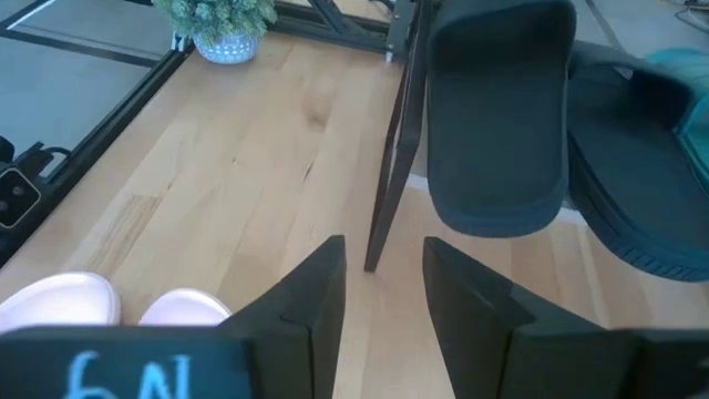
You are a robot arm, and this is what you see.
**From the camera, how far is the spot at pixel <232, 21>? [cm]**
46.1 cm.

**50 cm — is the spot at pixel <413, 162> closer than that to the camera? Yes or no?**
Yes.

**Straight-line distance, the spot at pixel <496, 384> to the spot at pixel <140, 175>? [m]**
0.421 m.

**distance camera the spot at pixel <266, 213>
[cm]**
38.3 cm.

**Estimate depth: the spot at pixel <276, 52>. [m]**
0.581 m.

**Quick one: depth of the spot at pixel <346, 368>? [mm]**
296 mm.

